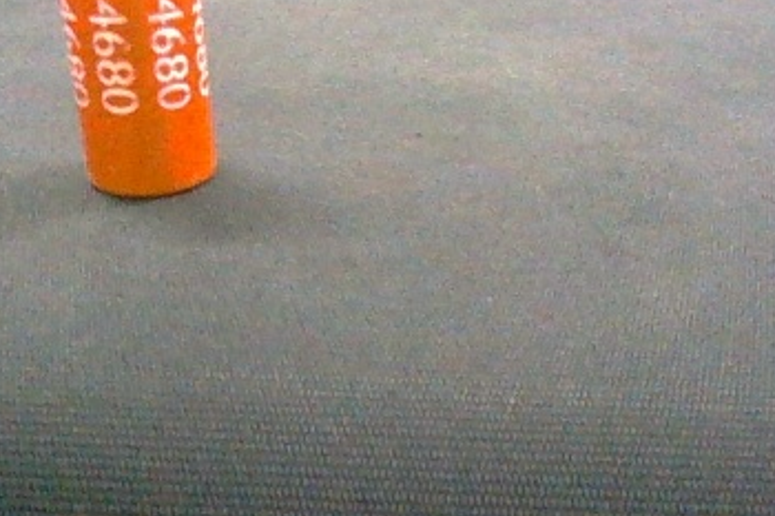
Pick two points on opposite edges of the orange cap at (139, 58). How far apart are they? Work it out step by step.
Physical span ≈ 4.4 cm
Opposite edges: (72, 66), (206, 52)
Apparent span = √((206 - 72)² + (66 - 52)²) = 135 px
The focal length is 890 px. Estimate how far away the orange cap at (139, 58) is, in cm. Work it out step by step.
Depth = focal length × physical span / apparent span = 890 × 4.4 / 135 = 29.0 cm
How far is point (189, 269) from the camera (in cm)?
26.5
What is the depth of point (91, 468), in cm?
19.8
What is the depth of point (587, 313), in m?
0.244
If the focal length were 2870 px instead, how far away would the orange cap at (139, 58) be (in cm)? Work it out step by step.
Depth = focal length × physical span / apparent span = 2870 × 4.4 / 135 = 93.5 cm
